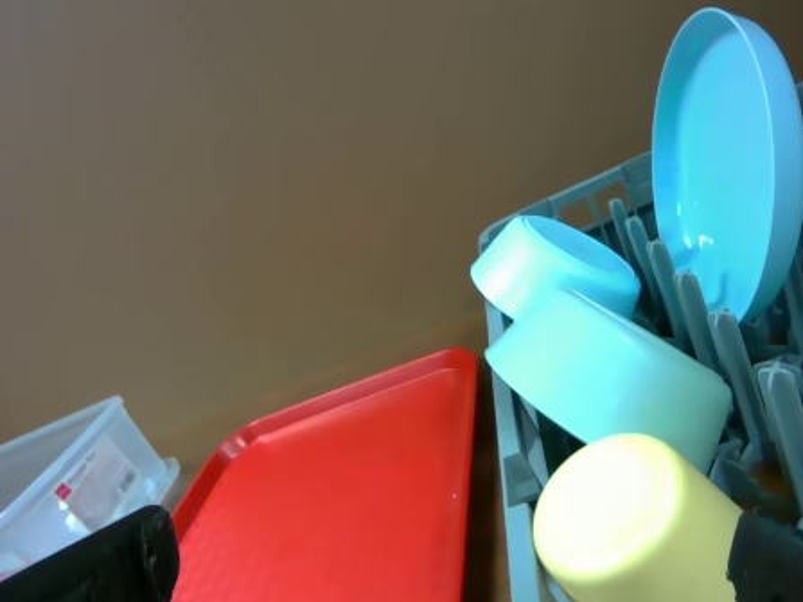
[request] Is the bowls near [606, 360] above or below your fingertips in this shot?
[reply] Above.
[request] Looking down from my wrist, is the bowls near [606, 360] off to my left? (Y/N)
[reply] N.
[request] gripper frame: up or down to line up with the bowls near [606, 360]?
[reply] down
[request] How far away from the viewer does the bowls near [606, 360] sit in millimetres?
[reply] 233
